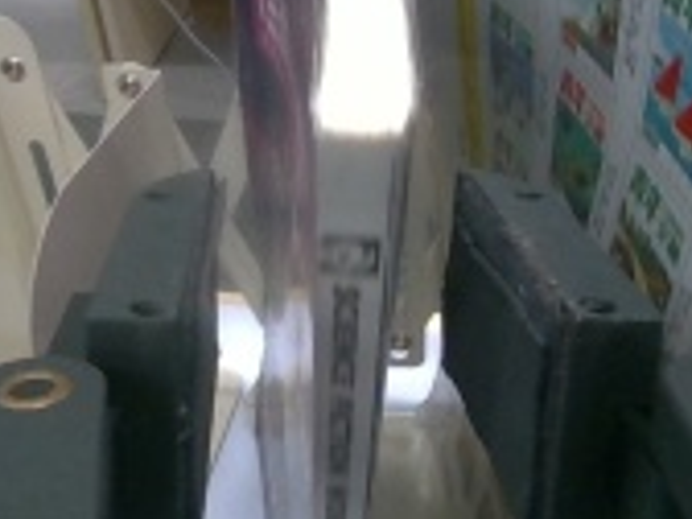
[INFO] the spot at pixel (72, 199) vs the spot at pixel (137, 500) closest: spot at pixel (137, 500)
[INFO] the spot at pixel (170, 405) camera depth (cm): 7
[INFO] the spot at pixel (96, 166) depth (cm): 26
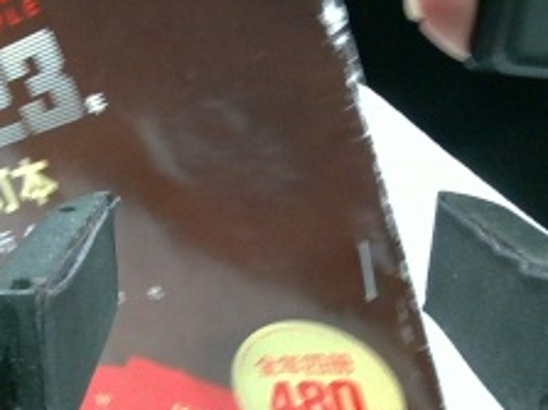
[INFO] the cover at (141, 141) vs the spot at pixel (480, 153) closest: cover at (141, 141)
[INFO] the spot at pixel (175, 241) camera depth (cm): 12
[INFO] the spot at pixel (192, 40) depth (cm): 9
